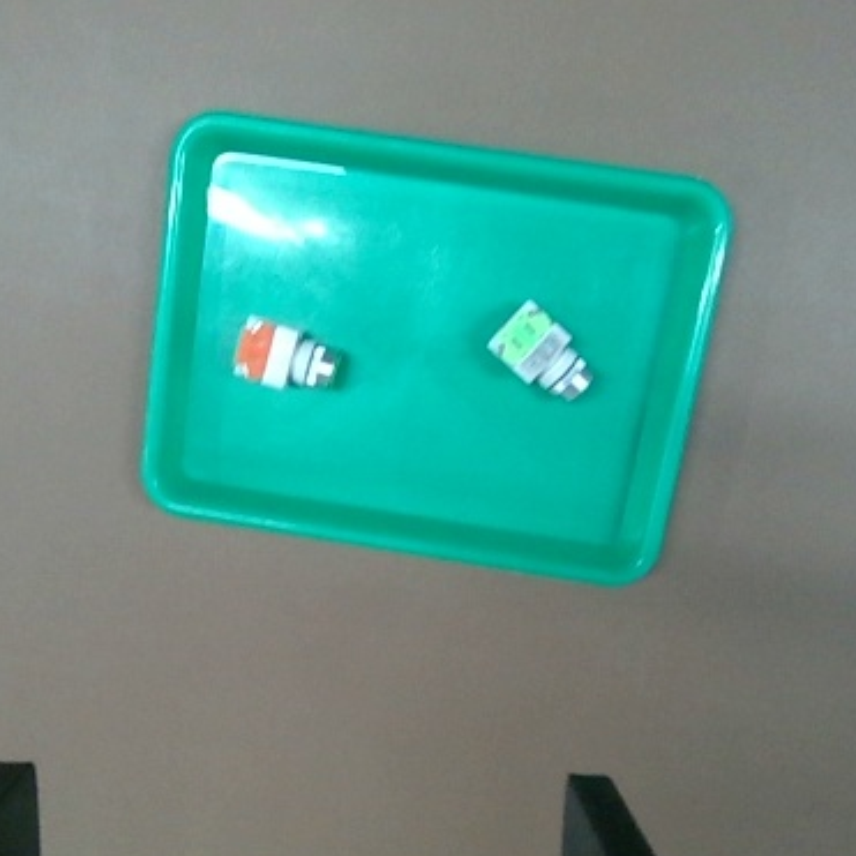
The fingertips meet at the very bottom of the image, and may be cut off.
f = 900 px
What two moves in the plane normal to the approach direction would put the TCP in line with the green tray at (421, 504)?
0.052 m right, 0.013 m up
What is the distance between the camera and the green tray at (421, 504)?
0.599 m
